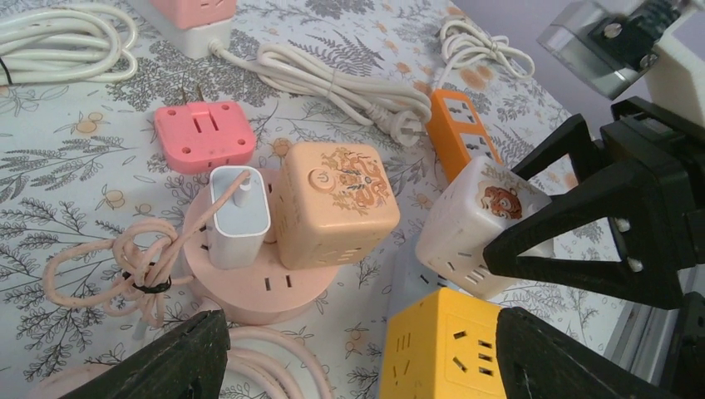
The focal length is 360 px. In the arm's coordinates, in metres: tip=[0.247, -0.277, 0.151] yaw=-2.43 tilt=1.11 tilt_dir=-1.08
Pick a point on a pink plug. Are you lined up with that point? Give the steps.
Pink plug: at (204, 130)
Spot straight below the gripper: (261, 396)
Offset right in the picture ≈ -0.071 m
Offset up in the picture ≈ 0.169 m
Picture right, in the arm's axes = (cos(yaw), sin(yaw)) = (cos(-2.43), sin(-2.43)) = (-0.757, -0.653)
Picture up, in the arm's axes = (-sin(yaw), cos(yaw)) = (0.653, -0.757)
Move = offset right · picture right + offset up · picture up = -0.071 · (-0.757, -0.653) + 0.169 · (0.653, -0.757) = (0.164, -0.082) m
Goal = tip + move = (0.247, -0.277) + (0.164, -0.082) = (0.411, -0.359) m
Distance to move = √(0.164² + (-0.082)²) = 0.183 m
Lined up (within 0.02 m)? 0.183 ≥ 0.02, so no
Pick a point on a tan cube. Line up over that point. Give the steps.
Tan cube: at (336, 209)
Spot straight below the gripper: (261, 396)
Offset right in the picture ≈ 0.011 m
Offset up in the picture ≈ 0.075 m
Picture right, in the arm's axes = (cos(yaw), sin(yaw)) = (cos(-2.43), sin(-2.43)) = (-0.757, -0.653)
Picture up, in the arm's axes = (-sin(yaw), cos(yaw)) = (0.653, -0.757)
Move = offset right · picture right + offset up · picture up = 0.011 · (-0.757, -0.653) + 0.075 · (0.653, -0.757) = (0.041, -0.064) m
Goal = tip + move = (0.247, -0.277) + (0.041, -0.064) = (0.288, -0.341) m
Distance to move = √(0.041² + (-0.064)²) = 0.076 m
Already lined up (within 0.02 m)? 0.076 ≥ 0.02, so no
